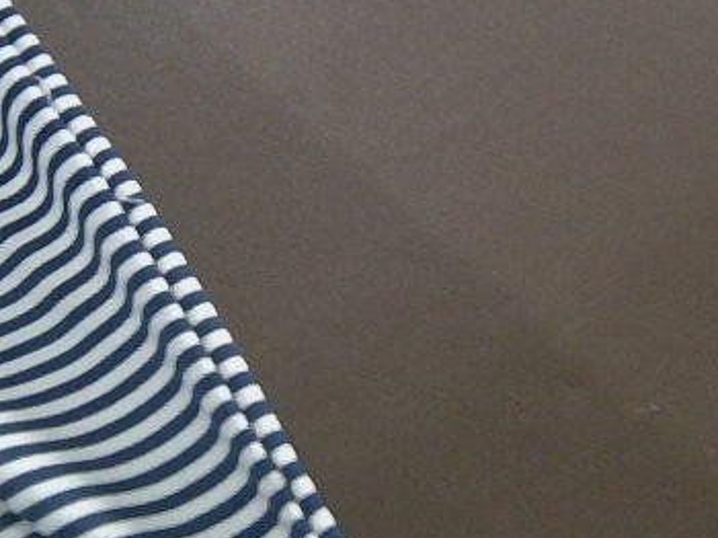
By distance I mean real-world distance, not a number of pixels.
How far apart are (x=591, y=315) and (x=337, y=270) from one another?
0.192 feet

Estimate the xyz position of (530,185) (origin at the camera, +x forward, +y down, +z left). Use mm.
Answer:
(219, -19, -40)

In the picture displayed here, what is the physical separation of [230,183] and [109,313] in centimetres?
4.9

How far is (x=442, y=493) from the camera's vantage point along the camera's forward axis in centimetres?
21.0

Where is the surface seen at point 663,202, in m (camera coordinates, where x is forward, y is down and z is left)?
(0.215, -0.015, -0.069)

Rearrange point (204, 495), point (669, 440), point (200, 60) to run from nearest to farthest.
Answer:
point (204, 495) → point (669, 440) → point (200, 60)

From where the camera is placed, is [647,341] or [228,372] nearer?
[228,372]

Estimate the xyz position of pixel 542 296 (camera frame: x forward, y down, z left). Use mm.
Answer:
(215, 6, -42)

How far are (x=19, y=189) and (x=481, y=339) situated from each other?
0.106m

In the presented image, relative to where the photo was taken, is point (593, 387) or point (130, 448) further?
point (593, 387)

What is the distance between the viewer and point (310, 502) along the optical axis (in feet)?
0.554

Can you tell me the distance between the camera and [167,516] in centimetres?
17.8

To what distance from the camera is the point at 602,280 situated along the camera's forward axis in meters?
0.214

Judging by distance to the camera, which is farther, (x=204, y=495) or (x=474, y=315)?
(x=474, y=315)

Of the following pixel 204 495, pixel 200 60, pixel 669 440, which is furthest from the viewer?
pixel 200 60

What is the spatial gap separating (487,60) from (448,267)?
0.167 ft

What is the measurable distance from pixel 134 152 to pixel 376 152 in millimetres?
59

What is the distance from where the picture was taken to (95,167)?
0.193 m

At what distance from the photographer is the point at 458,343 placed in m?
0.215

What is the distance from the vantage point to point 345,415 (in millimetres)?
214

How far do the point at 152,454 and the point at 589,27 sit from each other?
138 millimetres

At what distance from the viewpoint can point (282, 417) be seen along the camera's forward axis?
8.50 inches

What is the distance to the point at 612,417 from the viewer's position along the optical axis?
209 millimetres
